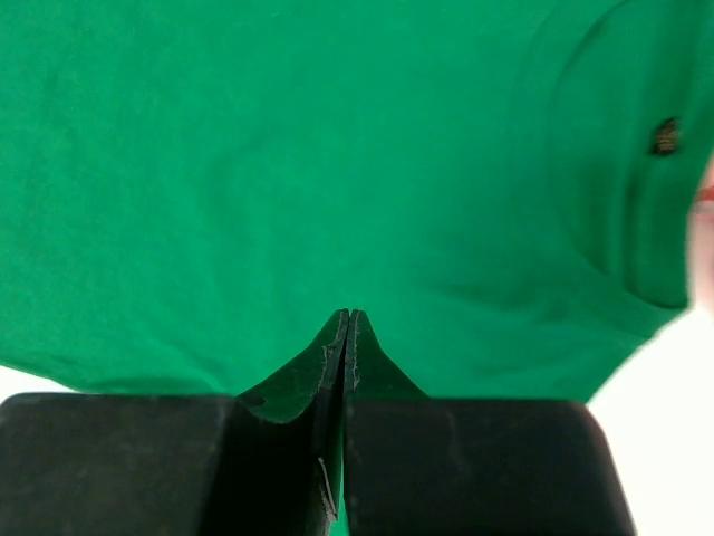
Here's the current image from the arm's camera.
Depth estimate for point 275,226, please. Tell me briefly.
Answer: From where the picture was taken, point 275,226 is about 219 mm away.
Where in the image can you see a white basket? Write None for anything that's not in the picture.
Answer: None
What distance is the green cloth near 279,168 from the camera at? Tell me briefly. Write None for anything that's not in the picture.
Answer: From the lens, the green cloth near 279,168 is about 212 mm away.
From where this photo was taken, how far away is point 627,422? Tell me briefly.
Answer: Point 627,422 sits 241 mm from the camera.
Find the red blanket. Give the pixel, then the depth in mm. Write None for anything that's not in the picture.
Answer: None
